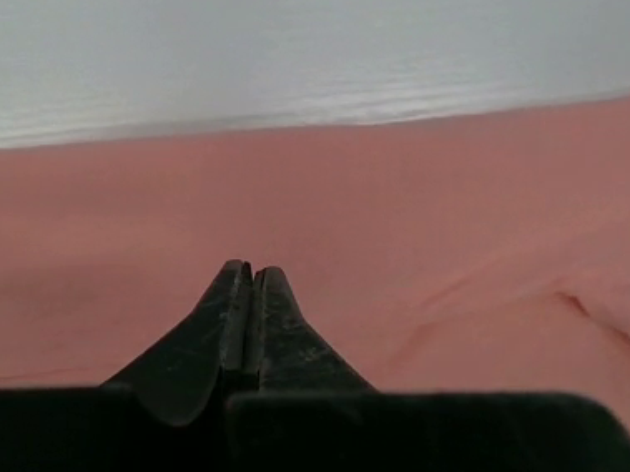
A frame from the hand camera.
Of the spot at x=37, y=37 and the spot at x=216, y=283, the one farther from the camera is the spot at x=37, y=37.
Of the spot at x=37, y=281 and the spot at x=610, y=37, the one farther from the camera is the spot at x=610, y=37.
The spot at x=37, y=37 and the spot at x=336, y=276 are 125 mm apart.
The spot at x=110, y=29 sits 203 mm from the camera.
Along the camera's viewing axis, the spot at x=281, y=65 is 220 mm out.
The camera is separated from the spot at x=336, y=276 by 226 mm.
